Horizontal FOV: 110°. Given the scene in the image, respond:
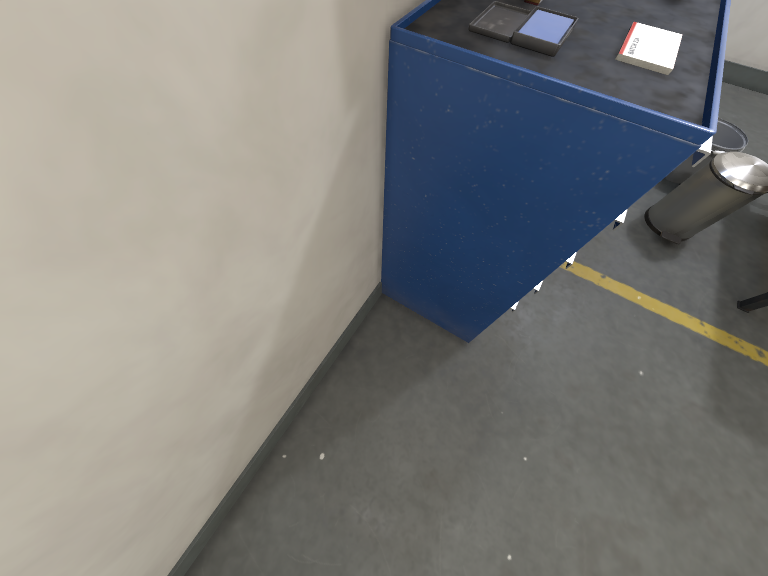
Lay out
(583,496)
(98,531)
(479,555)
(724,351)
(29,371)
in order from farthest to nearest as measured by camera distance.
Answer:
(724,351)
(583,496)
(479,555)
(98,531)
(29,371)

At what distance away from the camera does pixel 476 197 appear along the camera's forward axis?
0.580 meters

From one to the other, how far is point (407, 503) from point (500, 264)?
87.0 centimetres

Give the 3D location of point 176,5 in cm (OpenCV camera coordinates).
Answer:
(-15.9, -21.6, 20.8)

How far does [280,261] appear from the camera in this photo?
48.6 cm

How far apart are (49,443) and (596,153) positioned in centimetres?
77.6

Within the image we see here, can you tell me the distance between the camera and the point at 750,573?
881 mm

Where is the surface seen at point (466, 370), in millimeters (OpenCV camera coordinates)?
(347, 347, 1143)

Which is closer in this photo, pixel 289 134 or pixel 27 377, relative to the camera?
pixel 27 377

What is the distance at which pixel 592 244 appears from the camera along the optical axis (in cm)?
144.9

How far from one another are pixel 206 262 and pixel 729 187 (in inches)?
77.69

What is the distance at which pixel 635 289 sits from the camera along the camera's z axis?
133.5cm

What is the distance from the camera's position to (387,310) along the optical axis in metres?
1.253

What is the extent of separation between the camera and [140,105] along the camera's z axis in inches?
8.61

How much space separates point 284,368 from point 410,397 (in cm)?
55.7

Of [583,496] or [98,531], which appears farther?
[583,496]

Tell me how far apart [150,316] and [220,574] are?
3.411ft

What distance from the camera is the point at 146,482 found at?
1.539ft

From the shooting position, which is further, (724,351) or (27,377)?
(724,351)

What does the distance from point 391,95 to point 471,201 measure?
26.1 cm

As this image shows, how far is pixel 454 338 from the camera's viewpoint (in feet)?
3.945

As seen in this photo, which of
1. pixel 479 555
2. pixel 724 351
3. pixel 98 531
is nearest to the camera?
pixel 98 531

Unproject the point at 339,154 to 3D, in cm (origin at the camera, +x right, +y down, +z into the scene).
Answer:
(-7.9, -23.6, 48.0)
